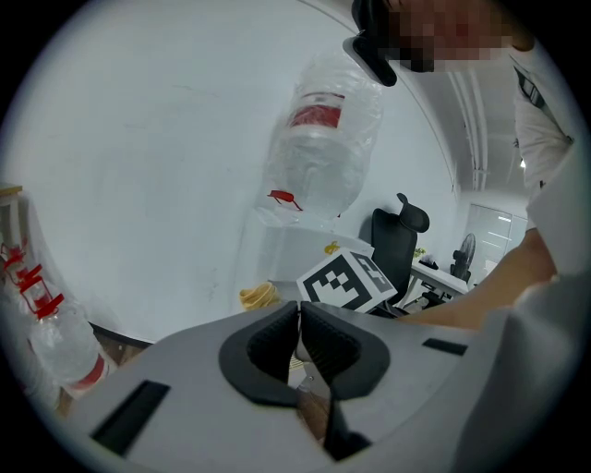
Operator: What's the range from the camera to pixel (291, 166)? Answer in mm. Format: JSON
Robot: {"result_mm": 261}
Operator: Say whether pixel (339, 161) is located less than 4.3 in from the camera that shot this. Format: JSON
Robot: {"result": false}
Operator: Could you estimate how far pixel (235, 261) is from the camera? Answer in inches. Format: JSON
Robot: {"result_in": 17.8}
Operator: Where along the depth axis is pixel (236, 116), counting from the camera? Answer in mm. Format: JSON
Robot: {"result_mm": 332}
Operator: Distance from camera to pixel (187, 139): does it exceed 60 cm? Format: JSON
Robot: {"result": false}
